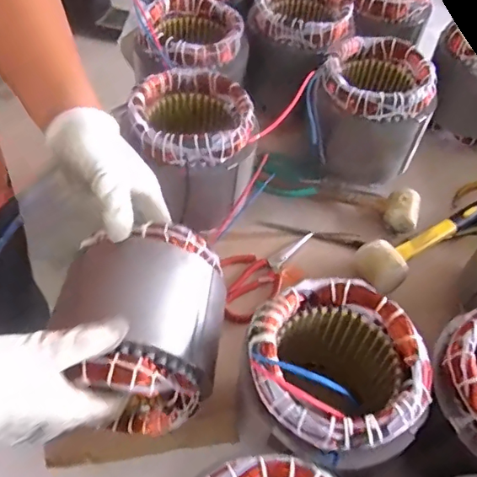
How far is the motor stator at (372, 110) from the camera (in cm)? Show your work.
Edges: (372, 36), (372, 184)
Physical size: about 20.1 cm
Size in the image = 184 - 36 = 148 px
Focal length: about 500 px
Depth = focal length * physical size / size in the image = 500 * 20.1 / 148 = 67.9 cm
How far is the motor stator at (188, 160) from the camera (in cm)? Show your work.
Edges: (197, 68), (197, 231)
Physical size: about 20.1 cm
Size in the image = 231 - 68 = 163 px
Depth = focal length * physical size / size in the image = 500 * 20.1 / 163 = 61.7 cm
